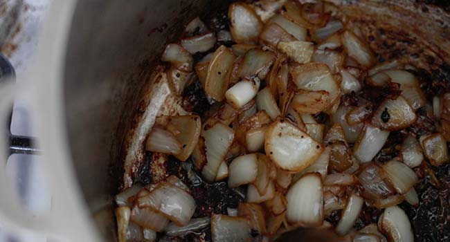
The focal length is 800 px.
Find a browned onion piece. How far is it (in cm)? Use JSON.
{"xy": [291, 146], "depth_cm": 40.0}
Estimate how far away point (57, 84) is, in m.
0.316
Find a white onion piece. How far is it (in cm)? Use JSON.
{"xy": [216, 149], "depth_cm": 41.4}
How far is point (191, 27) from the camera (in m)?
0.447
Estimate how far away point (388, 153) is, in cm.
43.3
